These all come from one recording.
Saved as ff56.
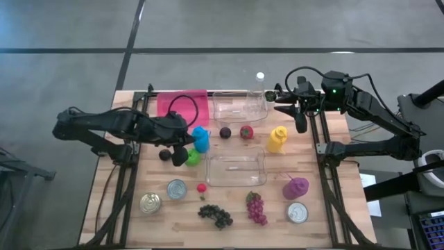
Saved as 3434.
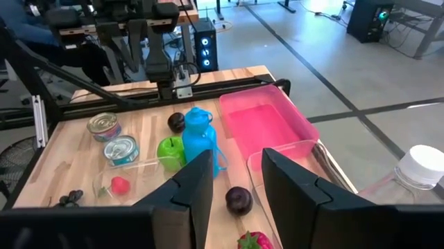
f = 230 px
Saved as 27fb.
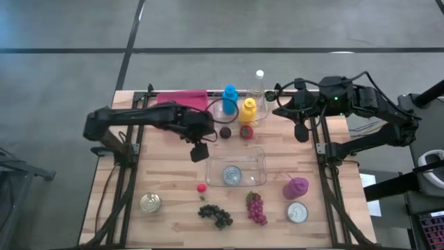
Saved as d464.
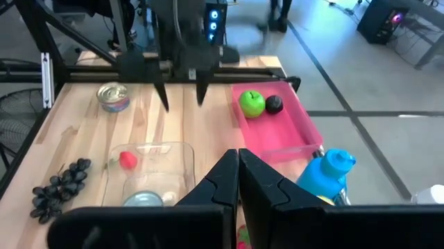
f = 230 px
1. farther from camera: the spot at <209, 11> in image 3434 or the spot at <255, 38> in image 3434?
That's the spot at <209, 11> in image 3434.
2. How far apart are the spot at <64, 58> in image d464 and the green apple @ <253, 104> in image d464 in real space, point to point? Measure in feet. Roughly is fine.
Just about 2 ft.
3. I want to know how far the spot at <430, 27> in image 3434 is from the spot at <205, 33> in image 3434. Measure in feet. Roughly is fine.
My estimate is 9 ft.
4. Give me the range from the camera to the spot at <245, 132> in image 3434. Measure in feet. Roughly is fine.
It's about 2 ft away.
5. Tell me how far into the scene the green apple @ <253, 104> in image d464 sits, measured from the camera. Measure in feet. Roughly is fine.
2 ft.
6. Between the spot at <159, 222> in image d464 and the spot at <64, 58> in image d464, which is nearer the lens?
Going with the spot at <159, 222> in image d464.
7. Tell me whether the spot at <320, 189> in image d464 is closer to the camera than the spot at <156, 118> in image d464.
yes
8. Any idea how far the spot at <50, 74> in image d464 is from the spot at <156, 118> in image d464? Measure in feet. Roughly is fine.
roughly 1 ft
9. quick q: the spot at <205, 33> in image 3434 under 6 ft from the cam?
no
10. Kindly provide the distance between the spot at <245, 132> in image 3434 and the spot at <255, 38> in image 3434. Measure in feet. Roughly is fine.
It comes to 11 ft.
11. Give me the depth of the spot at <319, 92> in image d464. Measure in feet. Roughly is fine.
The spot at <319, 92> in image d464 sits about 7 ft away.
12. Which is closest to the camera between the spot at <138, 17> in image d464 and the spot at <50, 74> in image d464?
The nearer one is the spot at <50, 74> in image d464.
